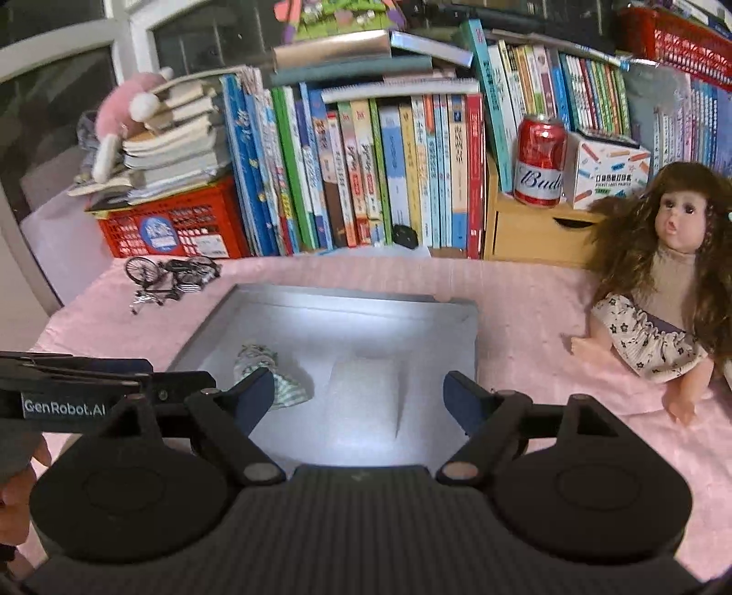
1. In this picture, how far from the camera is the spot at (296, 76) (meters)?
0.376
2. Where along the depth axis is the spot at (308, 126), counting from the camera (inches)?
16.4
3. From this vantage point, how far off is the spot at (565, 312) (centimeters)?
35.2
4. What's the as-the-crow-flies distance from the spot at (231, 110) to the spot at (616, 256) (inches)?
20.2
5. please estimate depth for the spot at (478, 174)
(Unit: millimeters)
401
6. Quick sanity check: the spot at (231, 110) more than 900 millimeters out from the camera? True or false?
false
